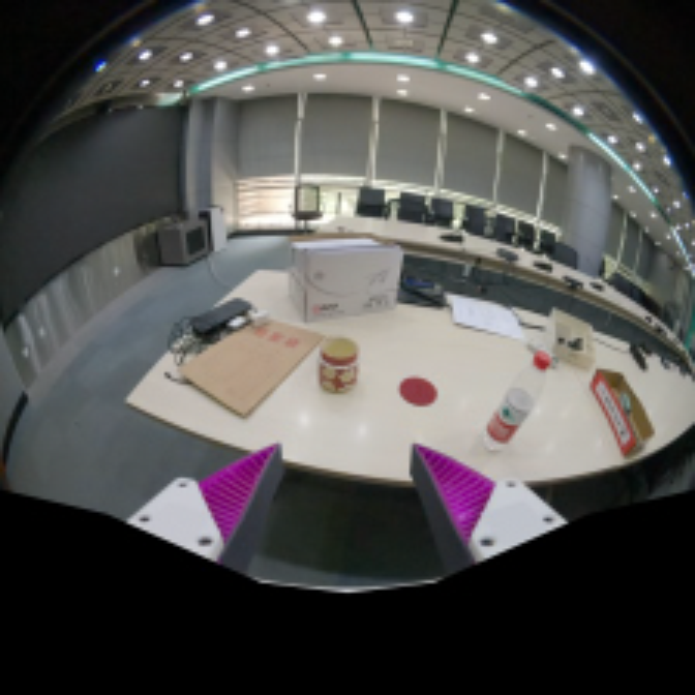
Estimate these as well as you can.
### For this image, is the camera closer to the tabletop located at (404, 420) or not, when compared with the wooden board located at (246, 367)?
yes

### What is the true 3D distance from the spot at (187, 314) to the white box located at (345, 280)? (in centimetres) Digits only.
203

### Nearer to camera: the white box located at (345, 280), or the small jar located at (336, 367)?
small jar

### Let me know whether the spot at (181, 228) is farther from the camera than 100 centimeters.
yes

